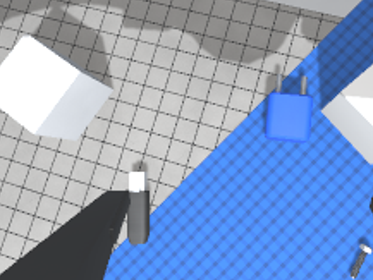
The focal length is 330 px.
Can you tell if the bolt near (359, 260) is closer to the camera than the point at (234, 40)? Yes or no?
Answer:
Yes
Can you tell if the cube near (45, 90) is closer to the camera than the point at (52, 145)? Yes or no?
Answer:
Yes
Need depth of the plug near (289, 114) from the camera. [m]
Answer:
About 0.229 meters
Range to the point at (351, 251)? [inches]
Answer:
About 9.2 inches
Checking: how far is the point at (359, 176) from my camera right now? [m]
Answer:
About 0.237 meters
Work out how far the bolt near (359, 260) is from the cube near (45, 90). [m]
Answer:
About 0.254 meters
